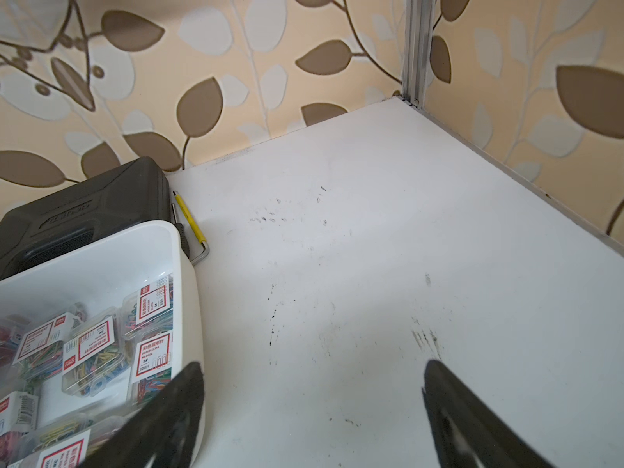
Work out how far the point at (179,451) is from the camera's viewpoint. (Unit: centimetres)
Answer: 8.4 centimetres.
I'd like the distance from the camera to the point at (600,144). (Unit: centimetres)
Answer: 29.6 centimetres.
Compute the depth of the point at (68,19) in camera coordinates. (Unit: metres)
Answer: 0.369 metres.
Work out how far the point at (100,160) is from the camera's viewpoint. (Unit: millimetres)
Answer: 498 millimetres.
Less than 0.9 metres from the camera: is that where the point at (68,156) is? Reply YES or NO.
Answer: YES.
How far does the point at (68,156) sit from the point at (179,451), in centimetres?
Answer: 60.1 centimetres.
